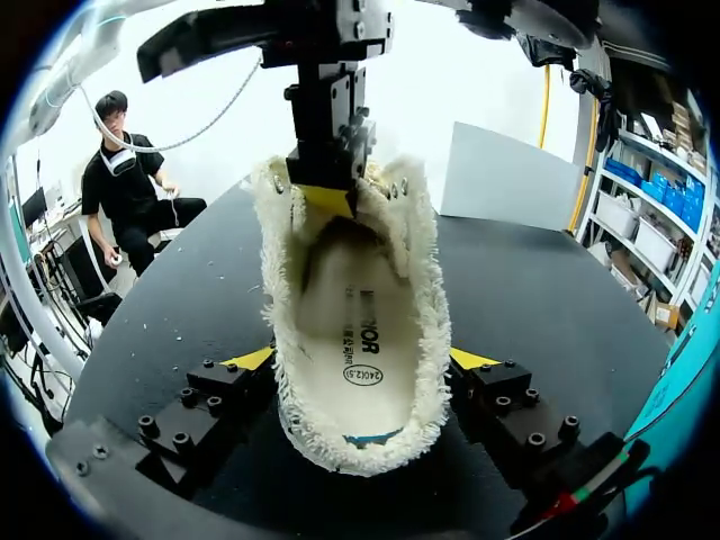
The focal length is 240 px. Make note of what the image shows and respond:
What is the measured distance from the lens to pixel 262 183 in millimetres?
96

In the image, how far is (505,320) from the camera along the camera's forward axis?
158 millimetres

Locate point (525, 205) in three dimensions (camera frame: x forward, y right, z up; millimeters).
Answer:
(319, 275, 104)

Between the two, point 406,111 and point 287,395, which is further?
point 406,111

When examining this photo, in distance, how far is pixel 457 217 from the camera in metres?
0.329

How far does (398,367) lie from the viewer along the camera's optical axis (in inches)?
3.81

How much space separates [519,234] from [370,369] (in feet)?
1.073

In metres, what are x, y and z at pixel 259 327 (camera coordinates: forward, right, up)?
(0.143, -0.067, -0.040)

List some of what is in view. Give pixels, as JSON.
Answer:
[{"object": "insole", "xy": [354, 326]}]

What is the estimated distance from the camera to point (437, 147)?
32.0 cm

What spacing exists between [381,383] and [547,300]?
193mm

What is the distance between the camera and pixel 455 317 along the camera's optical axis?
6.34 inches

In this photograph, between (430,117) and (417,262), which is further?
(430,117)

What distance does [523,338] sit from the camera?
0.141 m

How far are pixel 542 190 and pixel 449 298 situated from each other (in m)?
0.310

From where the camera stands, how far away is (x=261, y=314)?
0.149 meters

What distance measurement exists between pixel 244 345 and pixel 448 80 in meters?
1.748

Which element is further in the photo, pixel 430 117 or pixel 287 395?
pixel 430 117
